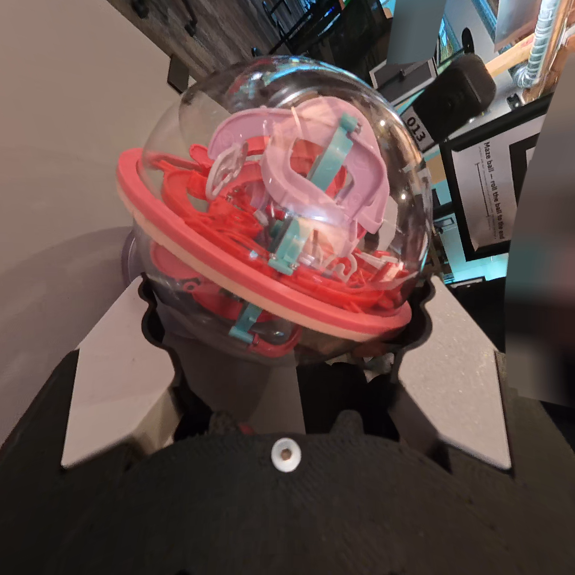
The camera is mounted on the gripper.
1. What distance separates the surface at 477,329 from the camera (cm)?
It's 8.5 centimeters away.
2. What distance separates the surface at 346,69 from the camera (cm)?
I'd estimate 171.8 centimeters.
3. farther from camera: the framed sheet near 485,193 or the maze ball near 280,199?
The framed sheet is more distant.
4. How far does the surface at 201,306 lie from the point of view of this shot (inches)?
About 3.9 inches from the camera.
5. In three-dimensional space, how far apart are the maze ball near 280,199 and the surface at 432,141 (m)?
I get 0.226 meters.
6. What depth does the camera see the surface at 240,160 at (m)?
It's about 0.090 meters away.
